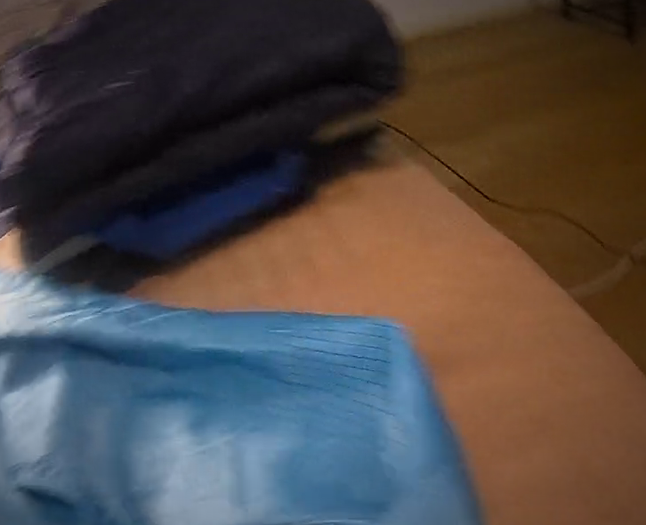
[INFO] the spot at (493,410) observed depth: 22.8 centimeters.
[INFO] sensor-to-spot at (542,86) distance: 123.7 centimeters.
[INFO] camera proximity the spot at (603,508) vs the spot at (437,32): The spot at (603,508).
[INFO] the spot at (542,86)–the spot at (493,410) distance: 122.5 centimeters.
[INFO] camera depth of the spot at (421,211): 36.5 centimeters.
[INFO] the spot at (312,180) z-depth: 44.5 centimeters.
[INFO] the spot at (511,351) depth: 25.1 centimeters.
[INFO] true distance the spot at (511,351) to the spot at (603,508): 9.2 centimeters.
